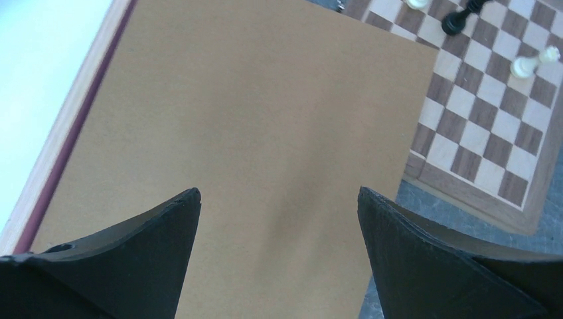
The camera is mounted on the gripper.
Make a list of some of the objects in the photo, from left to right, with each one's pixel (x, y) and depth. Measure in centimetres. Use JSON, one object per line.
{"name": "brown cardboard sheet", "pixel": [279, 113], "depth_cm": 28.2}
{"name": "black chess piece", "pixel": [454, 22], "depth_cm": 30.9}
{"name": "wooden chessboard", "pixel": [487, 141], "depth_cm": 30.6}
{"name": "white chess piece", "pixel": [522, 67], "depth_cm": 31.3}

